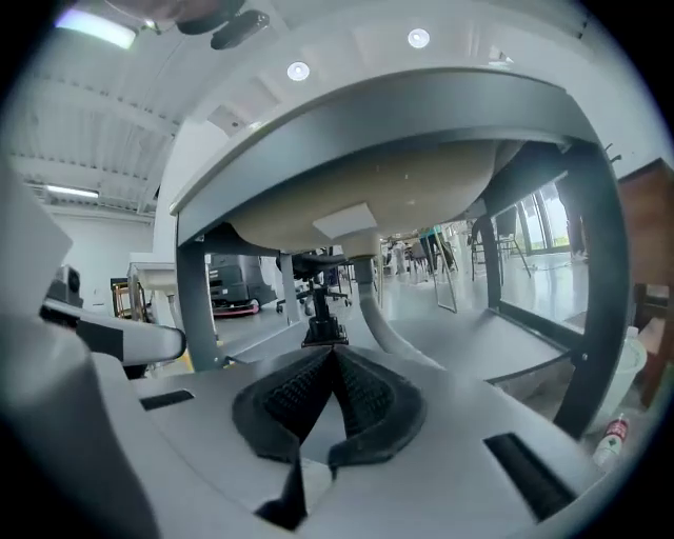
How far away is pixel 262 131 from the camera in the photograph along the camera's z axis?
0.126 metres

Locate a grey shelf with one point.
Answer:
(527, 327)

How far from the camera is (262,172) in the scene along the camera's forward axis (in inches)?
5.36

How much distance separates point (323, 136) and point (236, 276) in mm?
1468

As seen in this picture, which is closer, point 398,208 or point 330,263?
point 398,208

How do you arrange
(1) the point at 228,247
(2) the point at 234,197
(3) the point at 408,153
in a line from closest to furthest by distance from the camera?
(3) the point at 408,153
(2) the point at 234,197
(1) the point at 228,247

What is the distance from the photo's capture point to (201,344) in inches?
9.62

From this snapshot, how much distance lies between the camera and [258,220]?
0.738ft

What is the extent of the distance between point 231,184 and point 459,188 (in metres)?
0.277

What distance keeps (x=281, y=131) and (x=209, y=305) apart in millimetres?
347

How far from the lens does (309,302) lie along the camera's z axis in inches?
47.64

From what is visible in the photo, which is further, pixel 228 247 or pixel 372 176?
pixel 228 247

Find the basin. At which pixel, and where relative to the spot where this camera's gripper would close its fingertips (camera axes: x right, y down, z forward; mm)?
(400, 191), offset (84, -144, 65)

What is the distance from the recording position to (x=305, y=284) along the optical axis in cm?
158.8

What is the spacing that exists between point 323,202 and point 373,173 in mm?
69

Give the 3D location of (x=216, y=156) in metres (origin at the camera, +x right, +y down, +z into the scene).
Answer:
(-0.159, -0.147, 0.154)

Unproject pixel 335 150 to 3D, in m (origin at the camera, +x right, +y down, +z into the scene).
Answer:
(-0.001, -0.099, 0.116)

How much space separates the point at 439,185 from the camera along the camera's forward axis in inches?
6.25

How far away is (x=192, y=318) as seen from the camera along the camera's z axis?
239 mm
